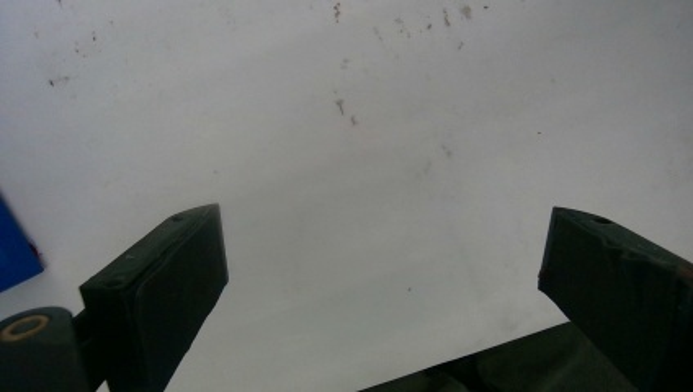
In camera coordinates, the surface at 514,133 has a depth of 7.3in.
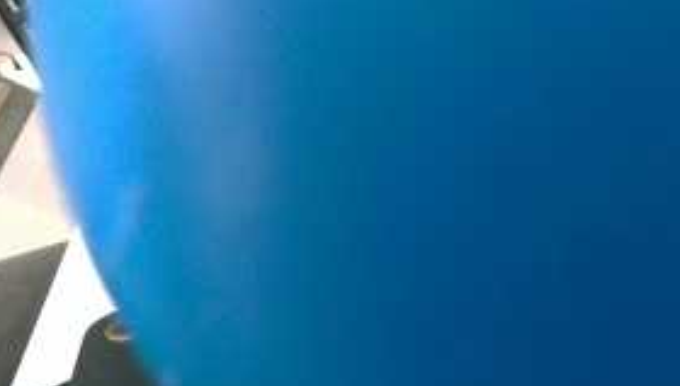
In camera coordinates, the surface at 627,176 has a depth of 1.7in.
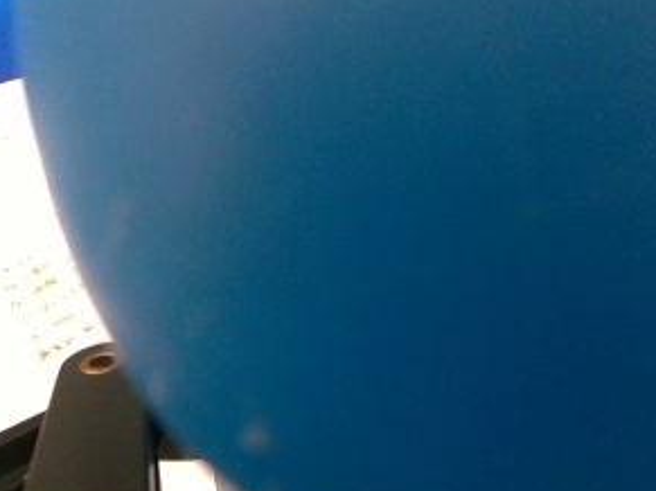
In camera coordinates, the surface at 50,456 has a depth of 2.6in.
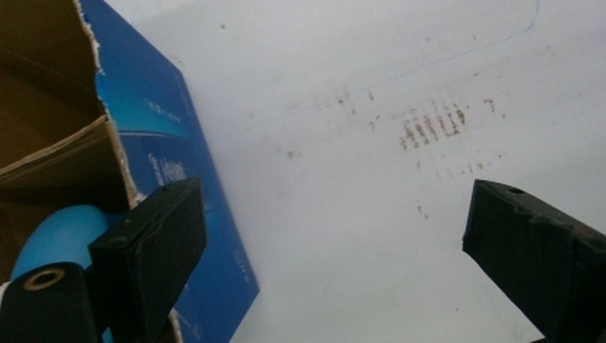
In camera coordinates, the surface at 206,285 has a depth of 8.0in.
